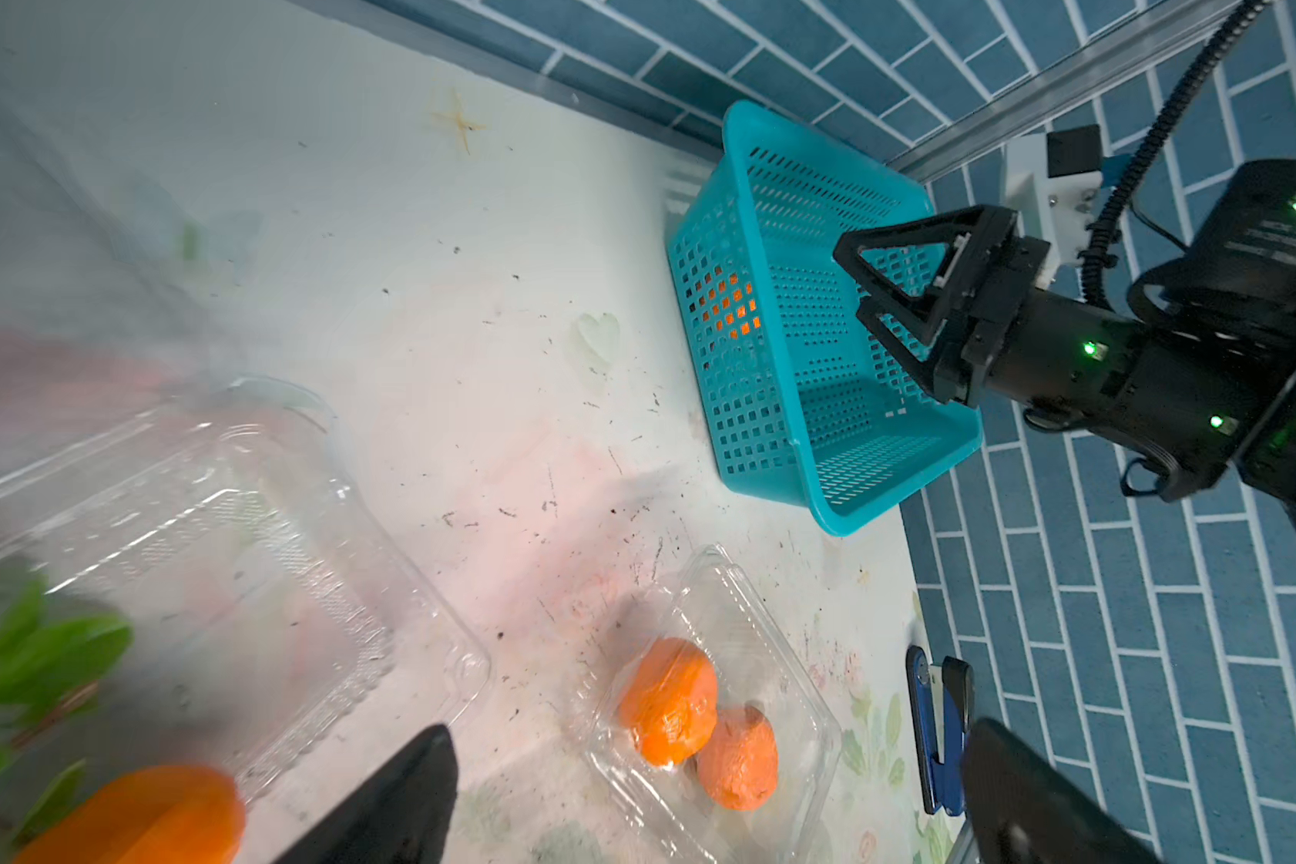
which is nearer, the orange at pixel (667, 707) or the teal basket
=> The orange.
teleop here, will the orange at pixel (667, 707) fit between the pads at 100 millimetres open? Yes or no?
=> Yes.
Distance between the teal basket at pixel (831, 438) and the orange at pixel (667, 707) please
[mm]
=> 317 millimetres.
